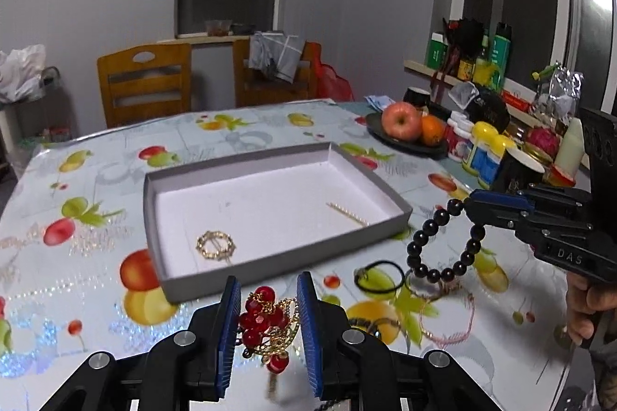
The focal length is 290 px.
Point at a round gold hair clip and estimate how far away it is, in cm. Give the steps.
Position in the image: (224, 251)
Opposite edges: (196, 244), (235, 246)
Size in pixels = √((235 - 196)² + (246 - 244)²) = 39 px
Real size ≈ 4.3 cm
Distance = focal length · real size / size in pixels = 290 · 4.3 / 39 = 32.0 cm
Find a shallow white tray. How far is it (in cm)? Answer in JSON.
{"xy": [269, 199], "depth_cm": 38.3}
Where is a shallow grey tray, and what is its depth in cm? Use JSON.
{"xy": [189, 287], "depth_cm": 23.9}
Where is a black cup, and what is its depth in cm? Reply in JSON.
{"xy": [514, 178], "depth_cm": 32.3}
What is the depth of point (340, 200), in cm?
38.9
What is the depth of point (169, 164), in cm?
44.9
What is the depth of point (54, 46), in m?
0.83
